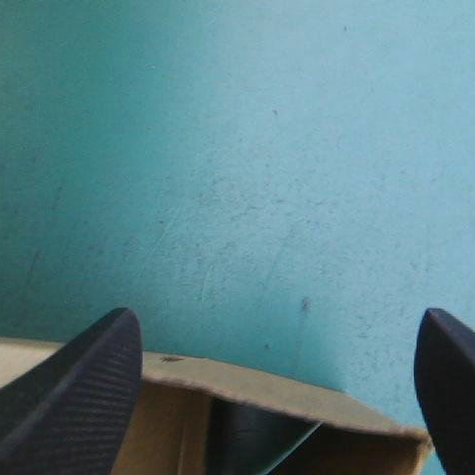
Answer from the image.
### How far away does the box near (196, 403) sit from the point where this was shot? Give it in cm.
32.4 cm.

### is the box on the gripper's right side
Reply YES or NO.
NO.

### Teleop check: in the wrist view, should I jog up or down to line up with the box, and how far? Give it in cm.
Down 15.8 cm.

